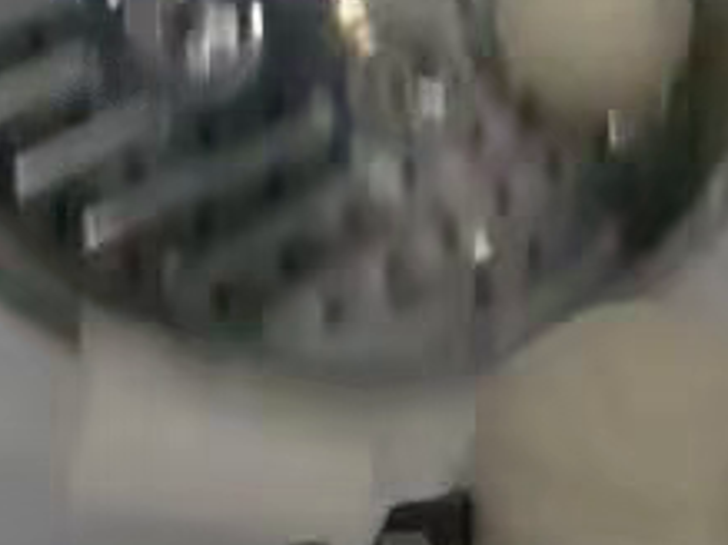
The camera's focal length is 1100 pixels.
Along the viewing direction, how far away is point (31,217) in mm? Answer in a sentence. Point (31,217) has a depth from the camera of 346 mm.
how far away is point (147,340) from point (161,420)
Report lengths in mm. Answer in a sentence. Point (161,420) and point (147,340) are 21 mm apart.
Order point (643,147) and point (257,506) by distance to the camera: which is closest? Answer in a sentence. From the camera's viewpoint, the closer of point (643,147) and point (257,506) is point (257,506).
point (510,184) further than 880 mm from cam No.
What is the distance between the camera and point (500,121) in mm? Answer in a sentence. The photo places point (500,121) at a depth of 384 mm.
